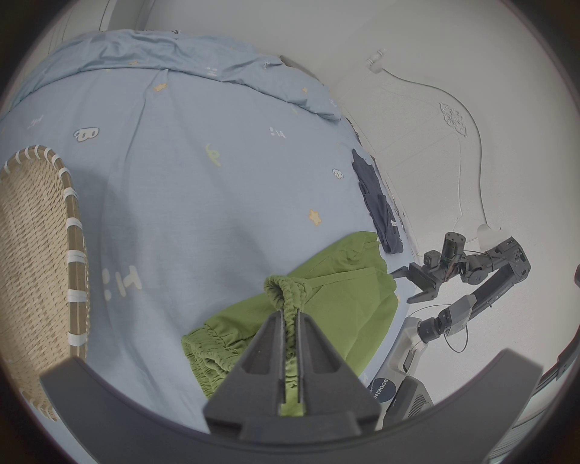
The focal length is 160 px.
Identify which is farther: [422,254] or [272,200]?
[422,254]

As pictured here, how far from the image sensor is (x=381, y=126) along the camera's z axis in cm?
77.2

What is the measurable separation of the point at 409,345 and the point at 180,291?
26.21 inches

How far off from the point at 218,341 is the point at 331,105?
912 mm

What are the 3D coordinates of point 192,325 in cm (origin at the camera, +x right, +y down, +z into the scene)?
(-10.9, 10.5, 14.3)

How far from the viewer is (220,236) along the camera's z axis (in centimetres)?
20.0

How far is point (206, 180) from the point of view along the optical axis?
0.695ft

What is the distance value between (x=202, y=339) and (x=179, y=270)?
0.278 ft

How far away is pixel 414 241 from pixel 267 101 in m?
0.966

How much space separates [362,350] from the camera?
23.7 cm

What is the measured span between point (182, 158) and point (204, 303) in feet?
0.689

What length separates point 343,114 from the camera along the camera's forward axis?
93.7 cm

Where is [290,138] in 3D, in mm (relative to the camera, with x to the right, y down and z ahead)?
(2, -255, 388)

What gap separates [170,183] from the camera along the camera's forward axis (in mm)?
177

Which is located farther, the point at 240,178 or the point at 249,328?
the point at 240,178

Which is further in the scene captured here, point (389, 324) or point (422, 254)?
point (422, 254)

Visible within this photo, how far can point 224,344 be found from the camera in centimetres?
11.4

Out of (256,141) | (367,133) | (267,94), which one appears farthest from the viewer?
(367,133)

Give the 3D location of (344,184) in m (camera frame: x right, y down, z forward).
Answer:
(0.174, -0.152, 0.475)

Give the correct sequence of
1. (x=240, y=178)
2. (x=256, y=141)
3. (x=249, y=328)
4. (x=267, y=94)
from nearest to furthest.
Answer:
(x=249, y=328), (x=240, y=178), (x=256, y=141), (x=267, y=94)

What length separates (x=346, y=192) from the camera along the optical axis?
464mm

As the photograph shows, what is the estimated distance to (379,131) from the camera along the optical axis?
0.789 m

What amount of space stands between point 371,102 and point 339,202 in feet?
3.067
